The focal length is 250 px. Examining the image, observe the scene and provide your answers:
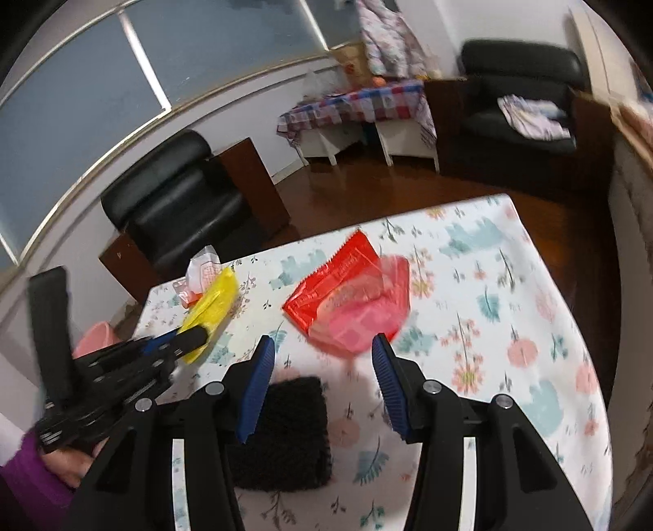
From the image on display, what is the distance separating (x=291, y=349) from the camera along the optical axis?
7.83 inches

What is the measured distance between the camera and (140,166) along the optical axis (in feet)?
3.770

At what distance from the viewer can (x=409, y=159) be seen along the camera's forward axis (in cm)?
147.4

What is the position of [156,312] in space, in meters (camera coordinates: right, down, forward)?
(-0.250, 0.052, 0.311)

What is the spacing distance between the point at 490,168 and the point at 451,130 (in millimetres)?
256

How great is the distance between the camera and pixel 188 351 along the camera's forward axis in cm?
18.1

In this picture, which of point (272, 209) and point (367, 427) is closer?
point (367, 427)

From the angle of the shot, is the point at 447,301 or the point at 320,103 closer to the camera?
the point at 447,301

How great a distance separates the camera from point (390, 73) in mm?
1182

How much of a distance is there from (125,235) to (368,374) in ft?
3.637

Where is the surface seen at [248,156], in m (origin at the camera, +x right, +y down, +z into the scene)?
(-0.363, -0.574, 1.052)

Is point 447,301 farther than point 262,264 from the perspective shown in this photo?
No

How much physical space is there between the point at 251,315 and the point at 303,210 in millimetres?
1283

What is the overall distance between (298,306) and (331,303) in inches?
1.10

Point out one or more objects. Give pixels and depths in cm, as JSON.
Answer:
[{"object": "red wrapper", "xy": [355, 302], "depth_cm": 18.3}]

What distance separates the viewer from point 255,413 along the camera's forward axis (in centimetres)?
7.9

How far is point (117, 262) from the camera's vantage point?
81.5 cm

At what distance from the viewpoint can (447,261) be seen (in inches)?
7.79
